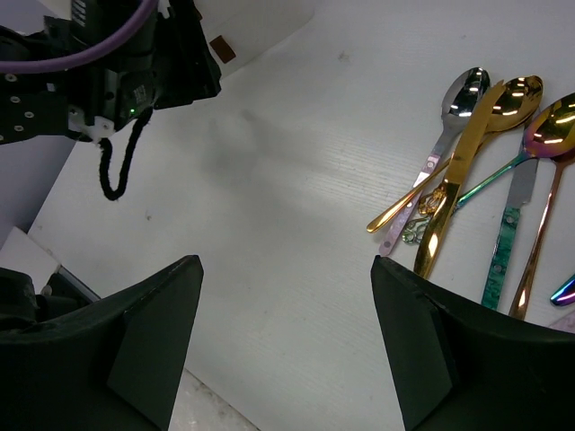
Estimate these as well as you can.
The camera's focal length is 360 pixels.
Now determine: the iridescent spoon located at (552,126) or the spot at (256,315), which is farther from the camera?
The spot at (256,315).
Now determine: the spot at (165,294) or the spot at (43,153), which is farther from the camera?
The spot at (43,153).
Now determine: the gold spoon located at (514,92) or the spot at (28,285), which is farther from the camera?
The spot at (28,285).
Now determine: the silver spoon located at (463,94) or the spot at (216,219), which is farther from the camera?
The spot at (216,219).
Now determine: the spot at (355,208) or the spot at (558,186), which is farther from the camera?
The spot at (355,208).
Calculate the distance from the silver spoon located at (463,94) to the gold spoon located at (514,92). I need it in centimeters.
4.4cm.
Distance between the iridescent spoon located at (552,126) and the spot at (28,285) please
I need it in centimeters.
60.4cm.
